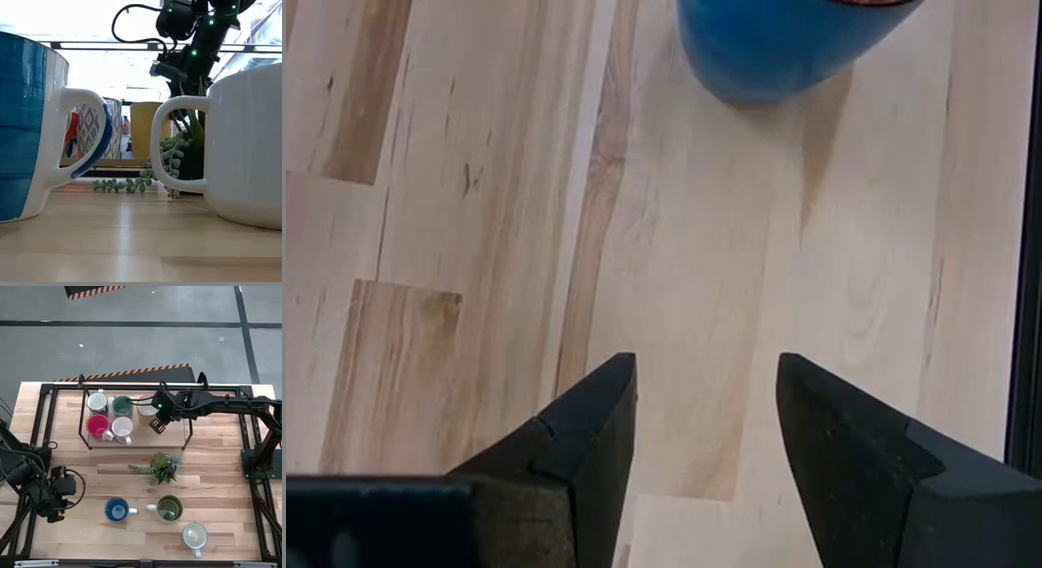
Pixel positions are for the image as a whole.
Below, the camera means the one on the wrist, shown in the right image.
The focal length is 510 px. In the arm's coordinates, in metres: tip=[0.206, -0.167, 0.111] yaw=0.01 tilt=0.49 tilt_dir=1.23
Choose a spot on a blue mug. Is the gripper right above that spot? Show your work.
Blue mug: pixel (792, 38)
Where the gripper would land: (642, 361)
Offset right in the picture ≈ 0.038 m
Offset up in the picture ≈ 0.106 m
Picture right, in the arm's axes = (cos(yaw), sin(yaw)) = (cos(0.01), sin(0.01)) = (1.000, 0.010)
Picture up, in the arm's axes = (-sin(yaw), cos(yaw)) = (-0.010, 1.000)
Move = offset right · picture right + offset up · picture up = 0.038 · (1.000, 0.010) + 0.106 · (-0.010, 1.000) = (0.037, 0.106) m
Target = tip + move = (0.206, -0.167) + (0.037, 0.106) = (0.243, -0.061) m
Distance to move = √(0.037² + 0.106²) = 0.112 m
Lined up (within 0.02 m)? 0.112 ≥ 0.02, so no
